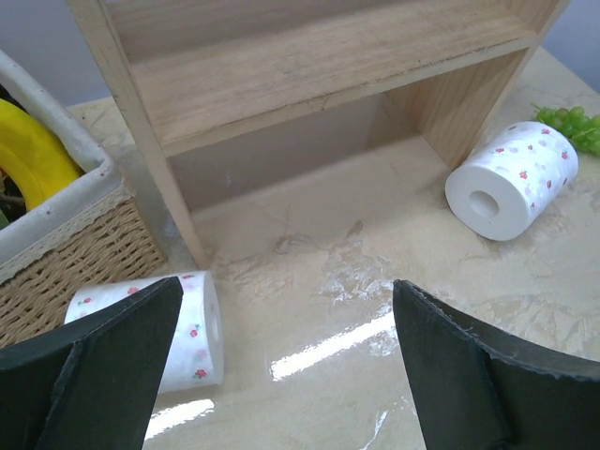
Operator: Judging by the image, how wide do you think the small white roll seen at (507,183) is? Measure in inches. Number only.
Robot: 3.9
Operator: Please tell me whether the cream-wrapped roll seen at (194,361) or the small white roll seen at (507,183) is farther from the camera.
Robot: small white roll
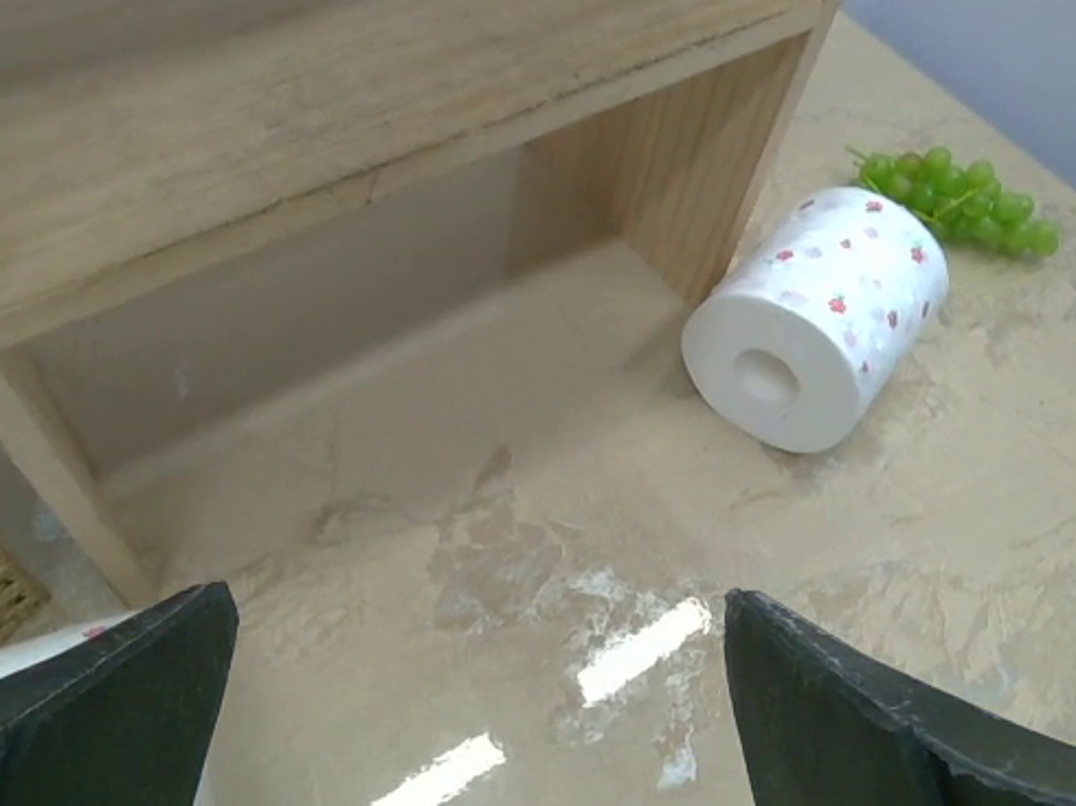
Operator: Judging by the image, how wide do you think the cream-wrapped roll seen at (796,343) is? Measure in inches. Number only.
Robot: 3.9
